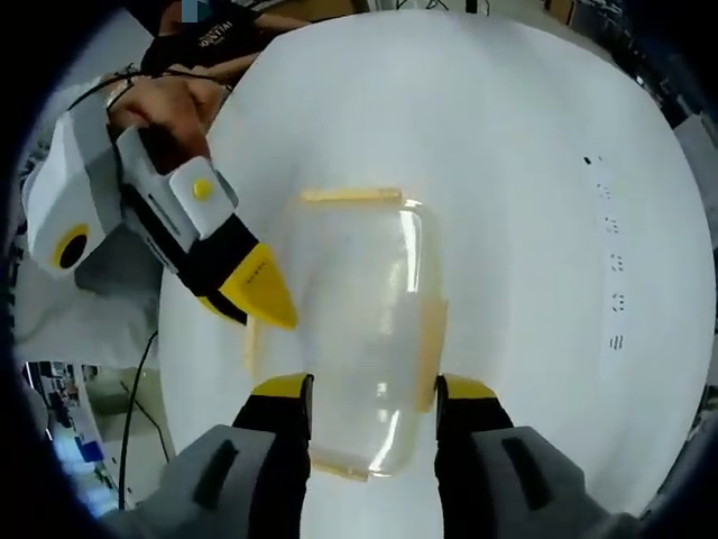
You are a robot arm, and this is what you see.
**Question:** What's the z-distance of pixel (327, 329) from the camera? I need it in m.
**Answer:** 0.202 m

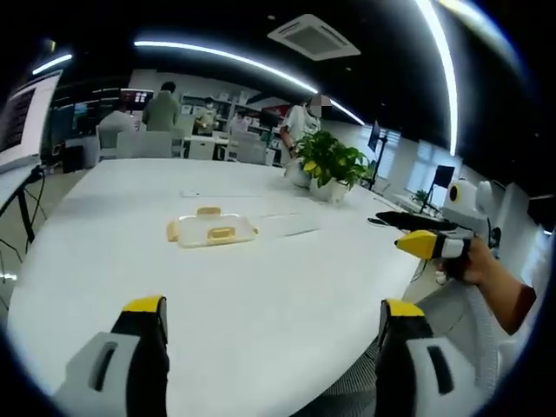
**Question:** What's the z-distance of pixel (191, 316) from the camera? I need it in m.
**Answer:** 0.194 m

